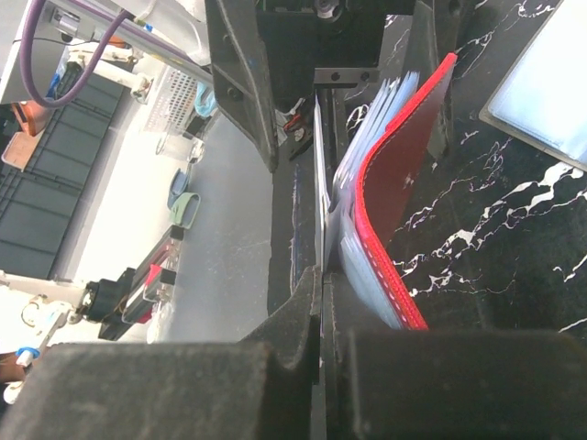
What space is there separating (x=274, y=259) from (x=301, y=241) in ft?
0.179

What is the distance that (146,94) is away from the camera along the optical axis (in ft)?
4.833

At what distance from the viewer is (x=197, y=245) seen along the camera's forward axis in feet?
2.583

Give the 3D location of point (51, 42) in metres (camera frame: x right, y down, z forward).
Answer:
(-0.572, -0.423, 1.001)

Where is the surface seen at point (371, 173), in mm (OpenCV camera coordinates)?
(25, -15, 125)

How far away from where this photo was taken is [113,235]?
2.270m

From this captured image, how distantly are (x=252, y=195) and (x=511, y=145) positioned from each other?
428 mm

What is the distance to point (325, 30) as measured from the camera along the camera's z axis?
232 mm

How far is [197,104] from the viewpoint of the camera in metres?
0.921

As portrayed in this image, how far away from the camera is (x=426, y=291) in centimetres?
27.8

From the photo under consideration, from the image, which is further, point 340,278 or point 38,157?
point 38,157

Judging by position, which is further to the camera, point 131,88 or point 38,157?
point 38,157

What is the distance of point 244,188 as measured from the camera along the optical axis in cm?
66.9

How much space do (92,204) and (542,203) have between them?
2.521 metres

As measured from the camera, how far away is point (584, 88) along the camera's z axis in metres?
0.210

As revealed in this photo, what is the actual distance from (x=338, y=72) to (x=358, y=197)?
165 mm

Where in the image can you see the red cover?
(394,192)

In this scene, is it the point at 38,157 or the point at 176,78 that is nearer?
the point at 176,78
